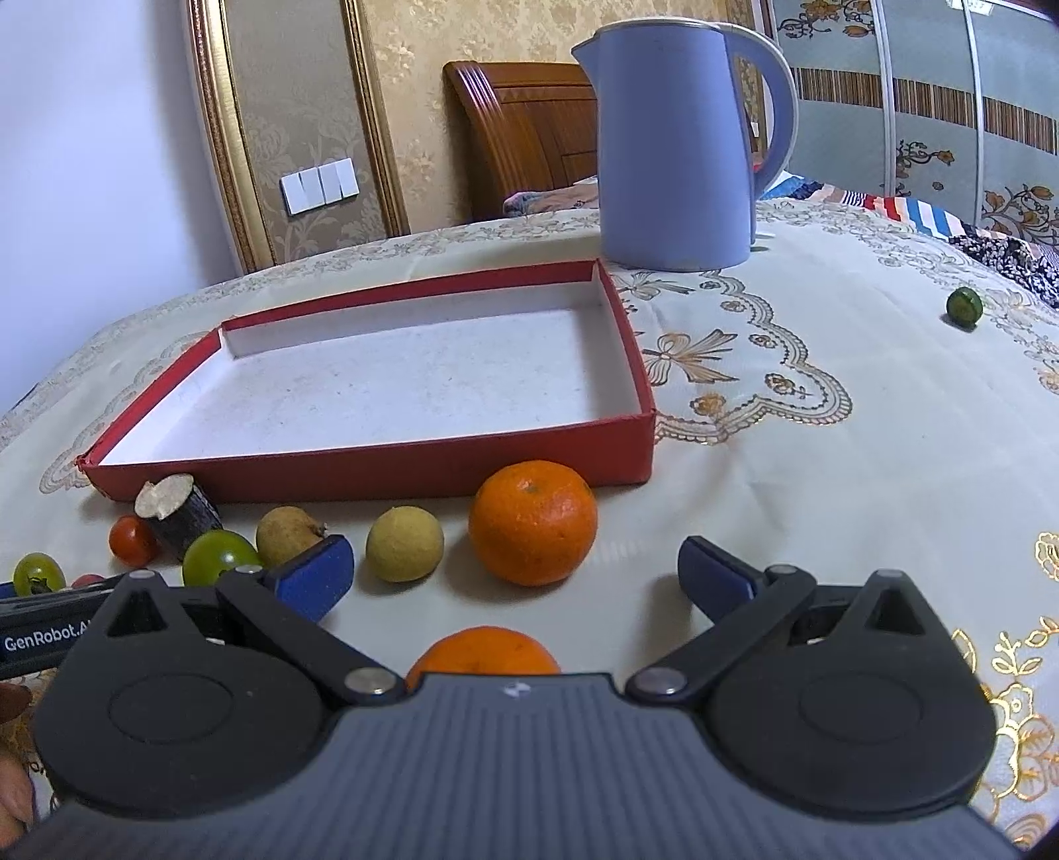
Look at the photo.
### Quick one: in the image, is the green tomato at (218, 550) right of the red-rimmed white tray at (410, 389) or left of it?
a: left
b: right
a

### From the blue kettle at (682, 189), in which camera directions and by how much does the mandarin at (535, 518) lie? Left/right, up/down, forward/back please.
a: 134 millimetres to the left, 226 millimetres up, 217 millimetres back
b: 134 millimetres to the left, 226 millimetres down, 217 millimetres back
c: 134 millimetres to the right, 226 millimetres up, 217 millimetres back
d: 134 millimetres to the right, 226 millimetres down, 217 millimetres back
b

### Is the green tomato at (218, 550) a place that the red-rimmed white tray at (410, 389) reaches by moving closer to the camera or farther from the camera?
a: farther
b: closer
b

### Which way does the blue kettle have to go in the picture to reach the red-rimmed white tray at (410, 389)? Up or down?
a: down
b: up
a

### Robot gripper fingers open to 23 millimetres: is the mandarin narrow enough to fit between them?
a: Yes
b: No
b

